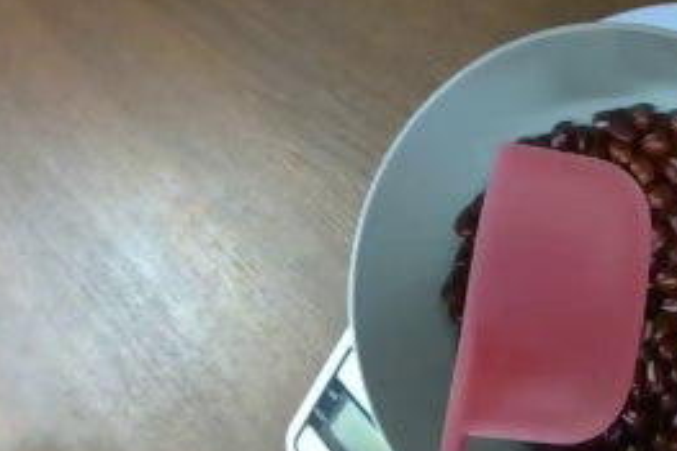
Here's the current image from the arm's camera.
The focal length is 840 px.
How long do you think the pink scoop is?
[a] 1.6 inches [b] 0.8 inches
[a]
How much jaw opening does the pink scoop require?
[a] 0.3 inches [b] 0.5 inches [c] 1.0 inches
[c]
